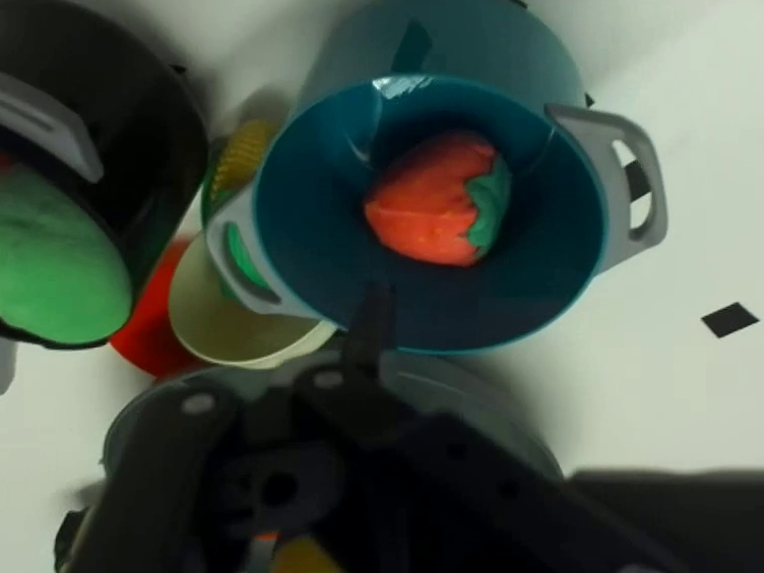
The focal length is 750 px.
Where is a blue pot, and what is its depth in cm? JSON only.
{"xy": [443, 59], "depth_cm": 21.9}
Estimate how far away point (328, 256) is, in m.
0.289
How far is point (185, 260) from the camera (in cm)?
32.6
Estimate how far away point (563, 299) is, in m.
0.260
